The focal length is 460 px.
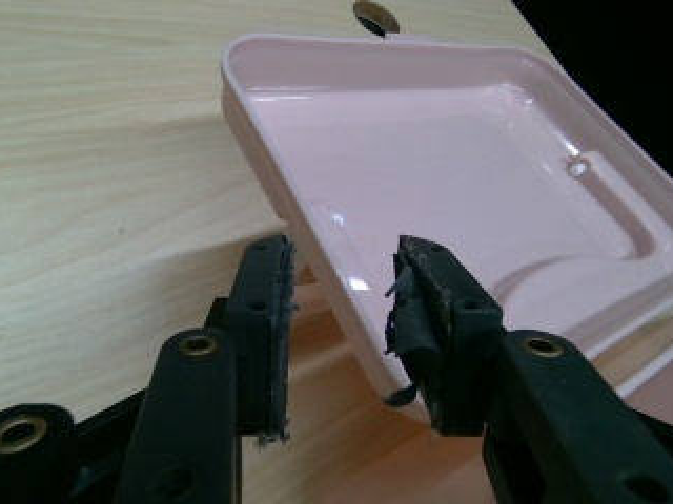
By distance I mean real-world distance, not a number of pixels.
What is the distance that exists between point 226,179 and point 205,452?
0.231 m

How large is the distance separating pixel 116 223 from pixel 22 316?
2.42 inches

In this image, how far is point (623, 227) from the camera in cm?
24.3

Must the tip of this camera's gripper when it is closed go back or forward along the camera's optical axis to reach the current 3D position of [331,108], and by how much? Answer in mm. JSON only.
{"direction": "forward", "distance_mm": 98}

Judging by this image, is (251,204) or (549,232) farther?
(251,204)

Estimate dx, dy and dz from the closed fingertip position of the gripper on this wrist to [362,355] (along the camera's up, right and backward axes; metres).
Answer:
(-0.024, 0.004, -0.001)

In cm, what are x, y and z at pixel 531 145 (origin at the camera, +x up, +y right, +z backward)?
(5.9, 10.8, -26.3)

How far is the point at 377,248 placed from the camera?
0.173 m

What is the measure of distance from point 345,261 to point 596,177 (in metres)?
0.198

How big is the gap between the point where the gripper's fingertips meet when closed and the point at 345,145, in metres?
0.100

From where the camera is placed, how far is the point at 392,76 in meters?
0.228

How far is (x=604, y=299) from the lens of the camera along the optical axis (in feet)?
0.616

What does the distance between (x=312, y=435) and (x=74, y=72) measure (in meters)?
0.242

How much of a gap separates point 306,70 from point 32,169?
0.478 feet

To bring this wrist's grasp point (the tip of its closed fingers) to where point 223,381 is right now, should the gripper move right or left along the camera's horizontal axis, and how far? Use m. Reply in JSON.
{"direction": "left", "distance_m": 0.018}

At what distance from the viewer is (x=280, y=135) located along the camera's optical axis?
18.6cm

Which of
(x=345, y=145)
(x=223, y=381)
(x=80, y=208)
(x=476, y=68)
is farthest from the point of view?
(x=476, y=68)

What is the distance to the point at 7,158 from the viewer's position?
0.215m

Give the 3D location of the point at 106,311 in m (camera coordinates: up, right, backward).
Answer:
(-0.028, -0.107, -0.204)

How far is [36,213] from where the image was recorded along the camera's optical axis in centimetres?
20.9

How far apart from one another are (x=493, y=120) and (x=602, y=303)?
0.125 meters

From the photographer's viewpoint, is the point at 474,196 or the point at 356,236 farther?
the point at 474,196

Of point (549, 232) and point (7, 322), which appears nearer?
point (7, 322)

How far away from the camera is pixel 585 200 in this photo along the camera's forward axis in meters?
0.250

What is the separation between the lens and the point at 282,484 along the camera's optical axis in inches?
8.10

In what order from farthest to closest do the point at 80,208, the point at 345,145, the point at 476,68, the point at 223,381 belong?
the point at 476,68
the point at 80,208
the point at 345,145
the point at 223,381

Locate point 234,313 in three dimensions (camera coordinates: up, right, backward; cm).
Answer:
(-1.0, -1.7, -7.5)
